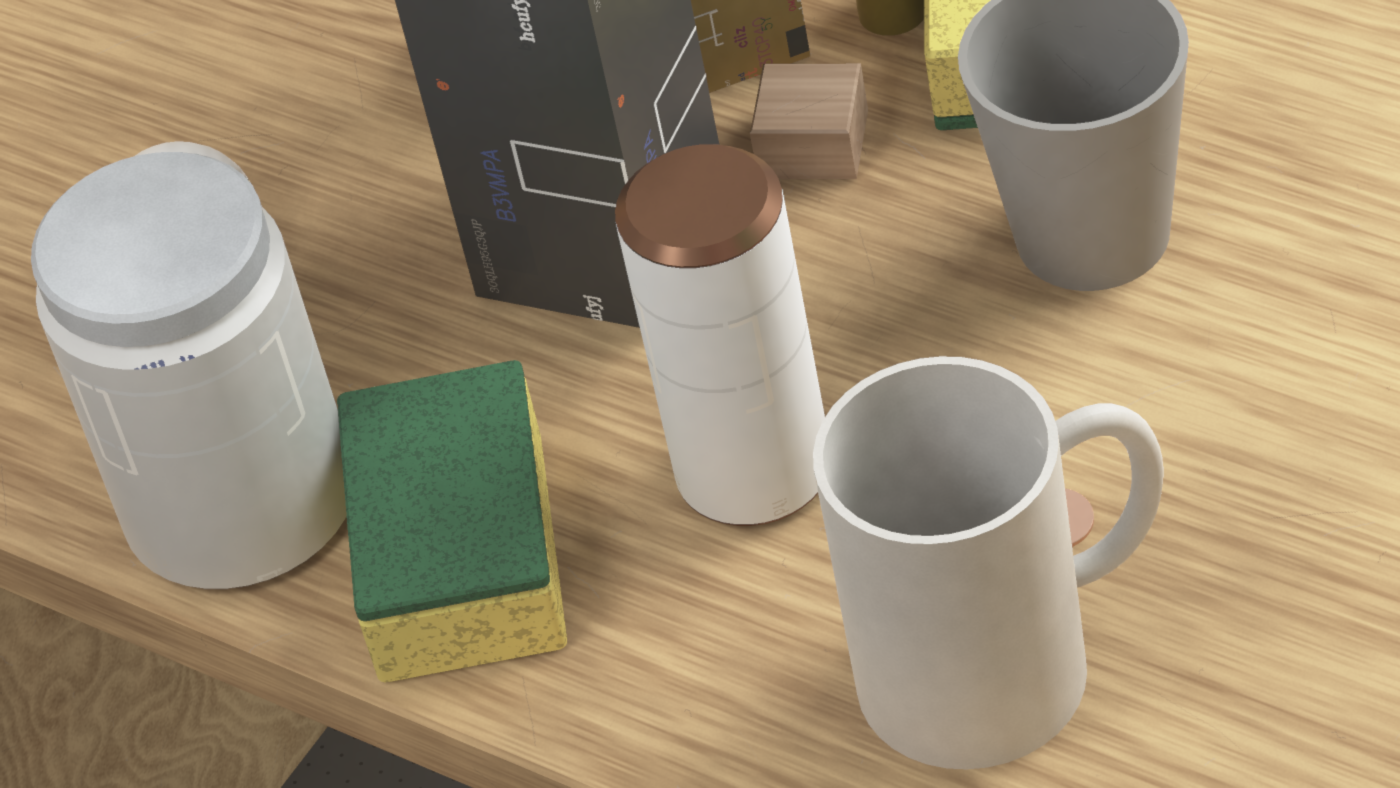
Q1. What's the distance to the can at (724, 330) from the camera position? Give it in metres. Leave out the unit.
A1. 1.29

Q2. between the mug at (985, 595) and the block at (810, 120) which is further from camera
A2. block

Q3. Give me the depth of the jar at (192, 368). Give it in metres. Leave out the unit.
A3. 1.29

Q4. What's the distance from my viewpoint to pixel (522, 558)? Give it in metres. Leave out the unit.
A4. 1.32

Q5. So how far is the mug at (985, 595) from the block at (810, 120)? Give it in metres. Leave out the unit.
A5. 0.28

